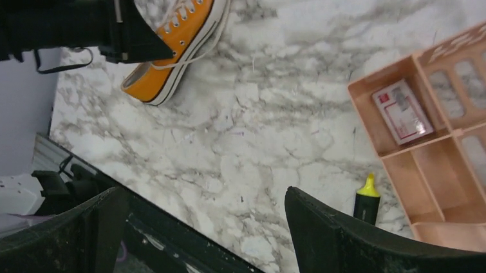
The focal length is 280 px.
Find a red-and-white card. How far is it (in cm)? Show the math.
Location: (401, 111)
Opposite edges: (388, 86), (416, 138)
Apparent size = sqrt((416 - 388)**2 + (138 - 86)**2) = 59 px
Physical size ~ 6.9 cm
Distance = focal length * physical size / apparent size = 280 * 6.9 / 59 = 32.7 cm
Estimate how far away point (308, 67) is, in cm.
39.4
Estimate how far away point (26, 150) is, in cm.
78.3
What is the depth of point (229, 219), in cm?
47.3
